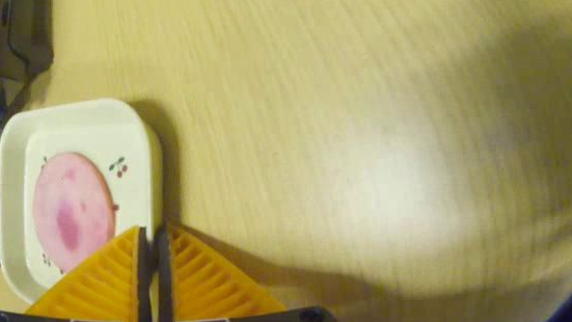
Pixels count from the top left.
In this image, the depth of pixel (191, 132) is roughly 14.2 cm.
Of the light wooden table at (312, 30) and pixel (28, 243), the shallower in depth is the light wooden table at (312, 30).
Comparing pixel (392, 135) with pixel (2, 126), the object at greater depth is pixel (2, 126).
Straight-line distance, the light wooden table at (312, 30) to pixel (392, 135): 5.0 cm.
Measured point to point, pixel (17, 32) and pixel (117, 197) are 19.6 cm apart.
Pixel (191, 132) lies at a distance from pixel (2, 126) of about 25.0 cm.
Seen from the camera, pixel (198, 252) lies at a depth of 12.5 cm.
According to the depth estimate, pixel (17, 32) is 18.6 cm from the camera.
